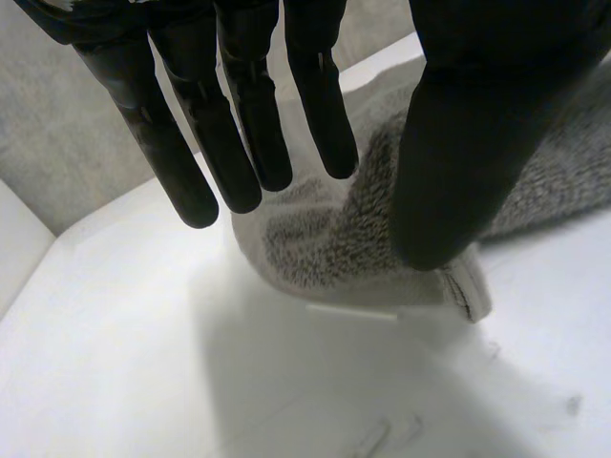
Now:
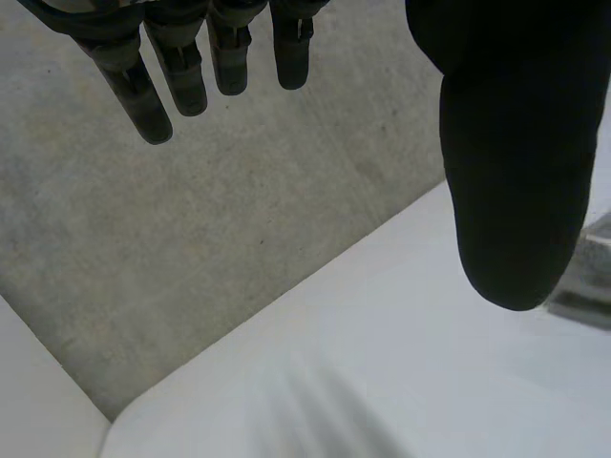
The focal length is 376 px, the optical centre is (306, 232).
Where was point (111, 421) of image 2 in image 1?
[56, 235]
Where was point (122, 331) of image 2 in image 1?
[63, 146]
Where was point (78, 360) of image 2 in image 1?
[15, 171]
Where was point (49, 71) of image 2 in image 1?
out of view
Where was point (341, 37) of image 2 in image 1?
out of view
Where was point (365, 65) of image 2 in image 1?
out of view
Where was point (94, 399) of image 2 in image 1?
[38, 213]
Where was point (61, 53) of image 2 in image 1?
out of view
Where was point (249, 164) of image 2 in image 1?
out of view
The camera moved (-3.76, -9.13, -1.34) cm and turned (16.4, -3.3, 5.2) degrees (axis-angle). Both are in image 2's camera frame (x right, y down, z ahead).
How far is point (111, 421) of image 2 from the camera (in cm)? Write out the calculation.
Same point in image 1: (56, 235)
Lens distortion: small
Corrected for the turn = (56, 235) rotated by (-16.4, 3.3, -5.2) degrees = (80, 366)
Disparity in y = 366 - 421 = -55 px
Pixels from centre = 366 - 232 = 134 px
Depth = (focal length * move down - pixels from centre * move ahead) / disparity = (376 * (-9.13) - 134 * (-1.34)) / (-55) = (-3432.88 - (-179.56)) / (-55) = -3253.32 / (-55) = 59.2 cm
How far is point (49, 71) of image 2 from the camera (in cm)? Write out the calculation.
Same point in image 1: out of view, so can't triangulate
Depth ~ 54.0 cm
